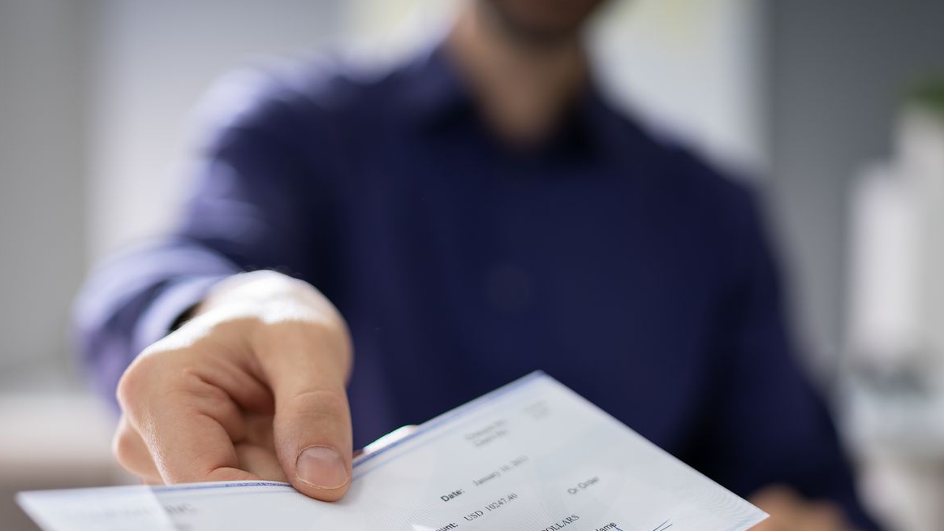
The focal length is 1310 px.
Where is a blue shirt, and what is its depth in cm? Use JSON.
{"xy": [493, 268], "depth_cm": 98.9}
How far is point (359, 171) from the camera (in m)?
1.000
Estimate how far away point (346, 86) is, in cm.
103.8
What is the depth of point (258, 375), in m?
0.462
